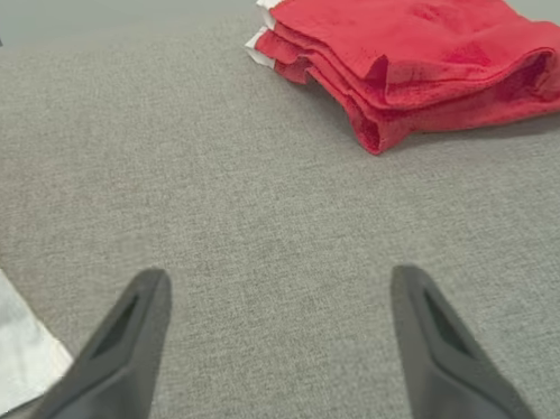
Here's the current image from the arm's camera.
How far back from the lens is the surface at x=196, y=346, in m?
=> 0.20
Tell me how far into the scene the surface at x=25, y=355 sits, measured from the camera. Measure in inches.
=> 8
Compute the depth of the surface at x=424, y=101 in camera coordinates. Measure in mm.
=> 268
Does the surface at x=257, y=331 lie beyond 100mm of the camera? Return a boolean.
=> True
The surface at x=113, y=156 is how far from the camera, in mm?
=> 285
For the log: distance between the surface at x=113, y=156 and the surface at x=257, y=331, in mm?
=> 133
